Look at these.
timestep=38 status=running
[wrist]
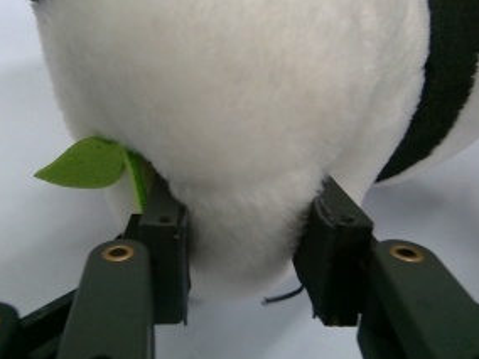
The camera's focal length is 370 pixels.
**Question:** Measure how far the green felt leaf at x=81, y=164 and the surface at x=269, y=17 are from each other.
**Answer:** Roughly 2.3 in

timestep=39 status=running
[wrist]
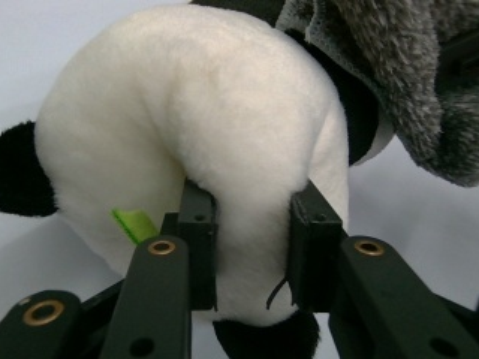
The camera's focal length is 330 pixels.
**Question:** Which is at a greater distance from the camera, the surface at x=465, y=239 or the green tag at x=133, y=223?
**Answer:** The surface at x=465, y=239

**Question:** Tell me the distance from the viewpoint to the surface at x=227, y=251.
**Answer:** Roughly 3.7 in

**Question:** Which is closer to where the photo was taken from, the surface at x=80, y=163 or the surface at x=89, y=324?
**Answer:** The surface at x=89, y=324

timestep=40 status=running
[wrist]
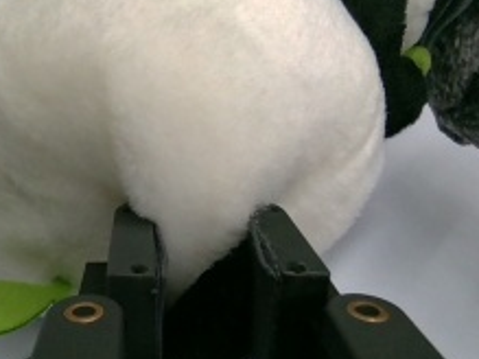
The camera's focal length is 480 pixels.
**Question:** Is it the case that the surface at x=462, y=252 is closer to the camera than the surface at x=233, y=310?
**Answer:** No

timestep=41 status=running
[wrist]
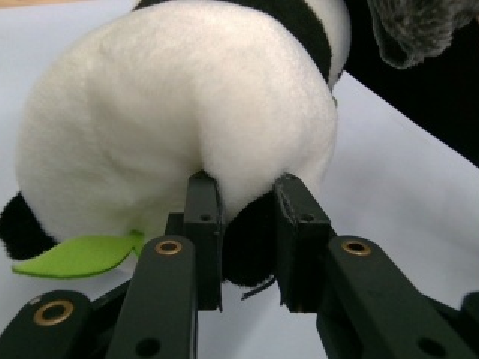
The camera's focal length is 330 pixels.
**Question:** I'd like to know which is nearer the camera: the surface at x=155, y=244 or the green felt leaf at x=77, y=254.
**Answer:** The surface at x=155, y=244

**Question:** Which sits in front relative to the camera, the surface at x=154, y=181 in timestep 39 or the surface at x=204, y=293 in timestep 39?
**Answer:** The surface at x=204, y=293 in timestep 39

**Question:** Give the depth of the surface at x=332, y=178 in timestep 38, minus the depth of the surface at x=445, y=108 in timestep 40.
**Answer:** -5.4 in

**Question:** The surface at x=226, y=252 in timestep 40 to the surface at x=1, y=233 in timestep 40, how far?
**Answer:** Roughly 2.3 in

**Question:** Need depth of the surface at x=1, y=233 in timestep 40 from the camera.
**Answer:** Roughly 4.4 in

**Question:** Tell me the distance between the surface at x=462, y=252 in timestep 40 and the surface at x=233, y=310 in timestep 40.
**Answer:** Roughly 10.4 in

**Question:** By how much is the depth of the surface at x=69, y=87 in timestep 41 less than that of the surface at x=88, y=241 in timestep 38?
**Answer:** 2.0 in

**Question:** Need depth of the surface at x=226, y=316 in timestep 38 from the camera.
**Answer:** Roughly 5.7 in

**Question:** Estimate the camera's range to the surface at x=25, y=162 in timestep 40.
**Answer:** Roughly 3.7 in

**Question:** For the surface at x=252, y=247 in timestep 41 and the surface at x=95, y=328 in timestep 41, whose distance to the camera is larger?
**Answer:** The surface at x=252, y=247 in timestep 41

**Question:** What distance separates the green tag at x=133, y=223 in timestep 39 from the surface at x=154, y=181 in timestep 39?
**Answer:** Roughly 0.8 in

